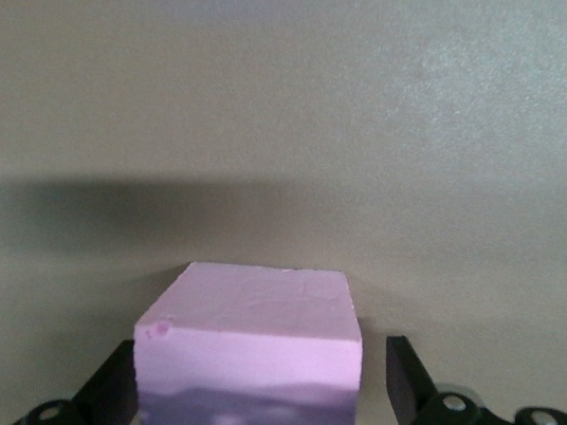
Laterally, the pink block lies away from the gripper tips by 0.2 cm to the left.
